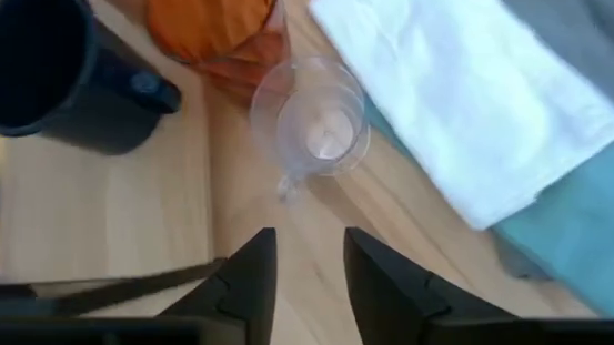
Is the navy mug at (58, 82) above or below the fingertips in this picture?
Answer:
above
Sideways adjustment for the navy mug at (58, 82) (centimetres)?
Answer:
18.9 to the left
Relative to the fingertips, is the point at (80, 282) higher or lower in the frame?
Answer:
lower
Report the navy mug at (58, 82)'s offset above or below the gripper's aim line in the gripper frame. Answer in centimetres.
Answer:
2.9 up
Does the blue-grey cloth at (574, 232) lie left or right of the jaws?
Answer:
right
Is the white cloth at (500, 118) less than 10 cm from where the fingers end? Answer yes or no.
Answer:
no
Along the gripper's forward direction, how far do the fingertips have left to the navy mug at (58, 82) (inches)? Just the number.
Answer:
7.9
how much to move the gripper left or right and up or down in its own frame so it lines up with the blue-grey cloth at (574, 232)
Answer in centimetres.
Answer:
17.3 to the right, 5.3 down
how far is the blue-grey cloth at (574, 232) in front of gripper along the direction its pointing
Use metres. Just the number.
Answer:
0.101
